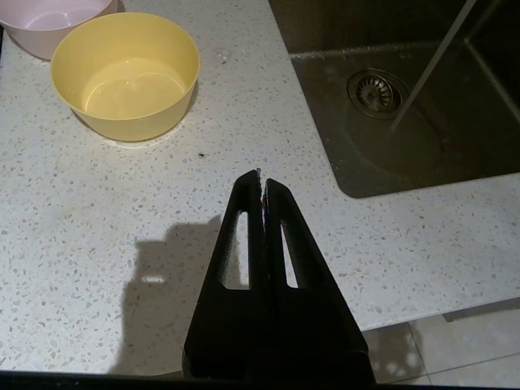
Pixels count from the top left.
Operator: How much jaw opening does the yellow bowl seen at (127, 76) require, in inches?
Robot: 4.7 inches
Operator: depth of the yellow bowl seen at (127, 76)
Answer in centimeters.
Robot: 33.8 centimeters
